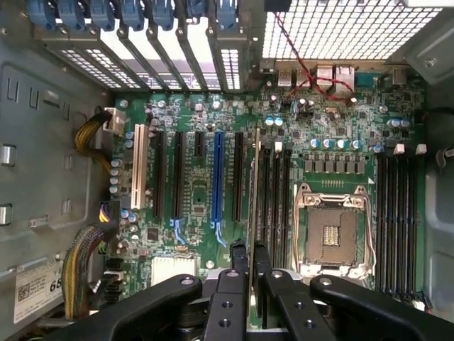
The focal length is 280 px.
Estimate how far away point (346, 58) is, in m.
0.246
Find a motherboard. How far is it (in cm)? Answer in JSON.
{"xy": [338, 207], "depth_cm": 27.7}
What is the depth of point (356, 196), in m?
0.275
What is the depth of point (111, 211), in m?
0.276
